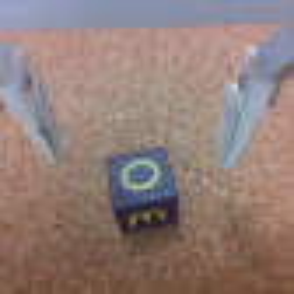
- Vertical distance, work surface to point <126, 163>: 1.3 inches
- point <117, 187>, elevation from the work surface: 1.3 inches
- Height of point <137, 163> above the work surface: 1.3 inches
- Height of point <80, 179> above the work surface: 0.0 inches
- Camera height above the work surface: 8.3 inches
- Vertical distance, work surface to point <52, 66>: 0.0 inches
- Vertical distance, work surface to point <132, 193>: 1.3 inches
